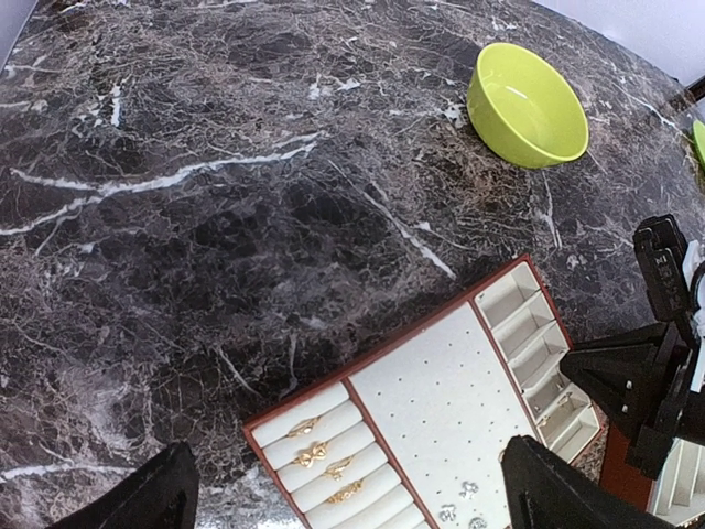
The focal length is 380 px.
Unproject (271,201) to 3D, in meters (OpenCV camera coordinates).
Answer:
(-0.045, -0.041, 0.233)

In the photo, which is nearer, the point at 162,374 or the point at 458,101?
the point at 162,374

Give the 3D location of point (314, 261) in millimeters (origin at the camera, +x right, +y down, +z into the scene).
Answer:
(-17, -3, 230)

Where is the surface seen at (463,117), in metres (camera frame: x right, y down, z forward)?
(0.100, -0.124, 0.289)

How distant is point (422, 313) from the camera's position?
23.8 centimetres

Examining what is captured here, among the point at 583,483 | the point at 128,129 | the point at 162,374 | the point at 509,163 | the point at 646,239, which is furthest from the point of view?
the point at 509,163

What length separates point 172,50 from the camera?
0.244m

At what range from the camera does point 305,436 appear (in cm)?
18.2

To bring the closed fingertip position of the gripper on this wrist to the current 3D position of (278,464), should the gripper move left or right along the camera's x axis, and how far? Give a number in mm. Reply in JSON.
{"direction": "left", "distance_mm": 36}

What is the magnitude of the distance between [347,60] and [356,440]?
0.274 metres

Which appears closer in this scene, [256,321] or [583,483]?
[583,483]

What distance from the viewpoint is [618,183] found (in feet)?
1.074

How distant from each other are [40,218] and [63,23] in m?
0.199

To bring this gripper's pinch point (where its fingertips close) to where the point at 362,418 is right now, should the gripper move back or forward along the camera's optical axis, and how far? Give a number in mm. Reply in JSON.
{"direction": "forward", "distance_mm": 99}

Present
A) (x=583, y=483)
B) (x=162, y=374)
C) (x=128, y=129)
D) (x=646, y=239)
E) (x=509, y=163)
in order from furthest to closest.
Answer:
(x=509, y=163)
(x=128, y=129)
(x=162, y=374)
(x=646, y=239)
(x=583, y=483)

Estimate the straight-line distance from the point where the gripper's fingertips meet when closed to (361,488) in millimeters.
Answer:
111

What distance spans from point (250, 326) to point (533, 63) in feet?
1.015

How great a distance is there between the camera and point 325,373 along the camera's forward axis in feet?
0.705

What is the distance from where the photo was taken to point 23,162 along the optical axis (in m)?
0.197

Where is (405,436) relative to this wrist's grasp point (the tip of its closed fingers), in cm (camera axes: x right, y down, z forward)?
(3.2, 4.0, 10.0)

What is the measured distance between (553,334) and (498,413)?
0.075 m

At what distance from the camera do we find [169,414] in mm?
188

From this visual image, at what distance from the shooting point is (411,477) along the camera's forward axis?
0.187 meters

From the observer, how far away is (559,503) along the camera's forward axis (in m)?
0.062

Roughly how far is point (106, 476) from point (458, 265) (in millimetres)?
266

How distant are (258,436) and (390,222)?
0.156m

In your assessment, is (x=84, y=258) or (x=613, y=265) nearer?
(x=84, y=258)
